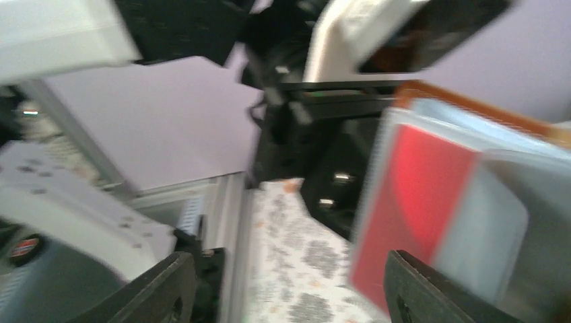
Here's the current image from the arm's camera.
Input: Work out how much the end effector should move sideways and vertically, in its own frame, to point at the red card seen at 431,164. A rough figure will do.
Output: right by 4 cm / up by 3 cm
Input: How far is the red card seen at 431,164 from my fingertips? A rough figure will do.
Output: approx 6 cm
